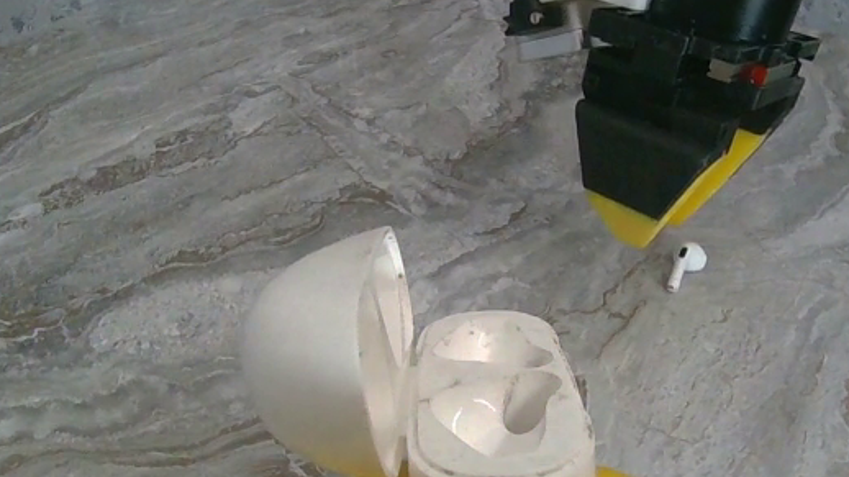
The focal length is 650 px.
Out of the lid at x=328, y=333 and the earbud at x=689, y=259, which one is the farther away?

the earbud

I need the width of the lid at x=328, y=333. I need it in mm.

19 mm

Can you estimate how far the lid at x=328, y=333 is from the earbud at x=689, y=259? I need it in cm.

28.9 cm

